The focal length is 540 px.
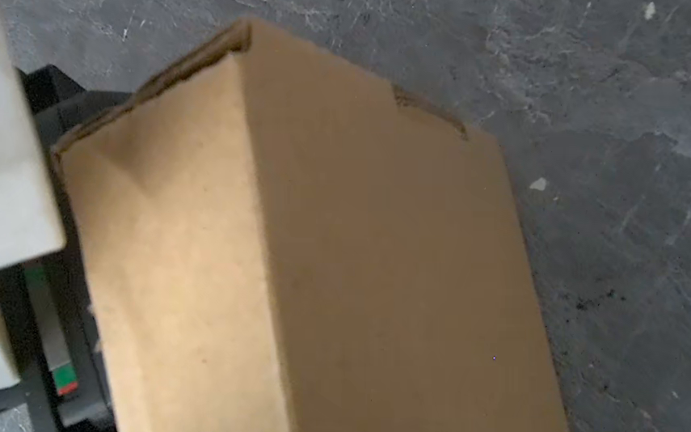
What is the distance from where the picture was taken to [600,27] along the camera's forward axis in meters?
0.209

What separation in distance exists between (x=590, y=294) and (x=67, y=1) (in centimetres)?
31.1

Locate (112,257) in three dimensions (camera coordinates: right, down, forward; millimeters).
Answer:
(-42, 7, 96)

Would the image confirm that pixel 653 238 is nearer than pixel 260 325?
No

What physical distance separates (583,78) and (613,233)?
5.6 centimetres

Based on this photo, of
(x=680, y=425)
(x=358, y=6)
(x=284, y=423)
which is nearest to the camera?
(x=284, y=423)

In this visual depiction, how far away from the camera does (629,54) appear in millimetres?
206

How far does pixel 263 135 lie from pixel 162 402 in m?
0.045

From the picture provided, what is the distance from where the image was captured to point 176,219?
87 mm

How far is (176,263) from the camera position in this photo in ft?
0.287

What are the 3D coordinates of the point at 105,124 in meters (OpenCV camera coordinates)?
(-0.044, -0.016, 0.096)

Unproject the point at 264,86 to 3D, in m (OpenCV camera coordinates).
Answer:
(-0.013, -0.019, 0.085)

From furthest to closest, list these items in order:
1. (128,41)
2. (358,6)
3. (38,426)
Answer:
(128,41) → (358,6) → (38,426)

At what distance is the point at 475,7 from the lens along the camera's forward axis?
0.741ft

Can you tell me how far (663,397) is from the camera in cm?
19.9

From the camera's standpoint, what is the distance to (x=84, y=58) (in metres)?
0.303

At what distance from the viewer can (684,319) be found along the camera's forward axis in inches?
7.78

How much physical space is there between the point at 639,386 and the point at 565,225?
0.191ft

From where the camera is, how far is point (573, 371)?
209 mm

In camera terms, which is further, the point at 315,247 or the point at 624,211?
the point at 624,211

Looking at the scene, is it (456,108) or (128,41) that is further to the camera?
(128,41)

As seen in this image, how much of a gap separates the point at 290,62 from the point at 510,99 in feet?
0.487

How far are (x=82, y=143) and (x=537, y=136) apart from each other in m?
0.171
